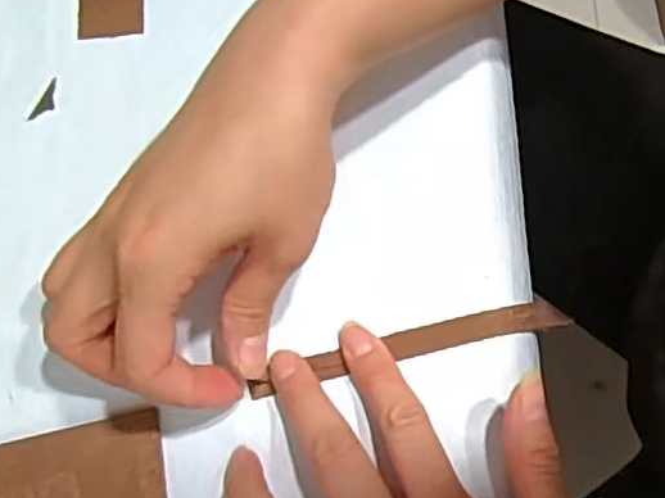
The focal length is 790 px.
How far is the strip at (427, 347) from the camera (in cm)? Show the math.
Endpoints: (251, 384), (559, 311)
True size ~ 13.2 cm
Size in pixels = sqrt((559 - 251)**2 + (384 - 311)**2) = 317 px
Distance = focal length * true size / size in pixels = 790 * 13.2 / 317 = 32.9 cm
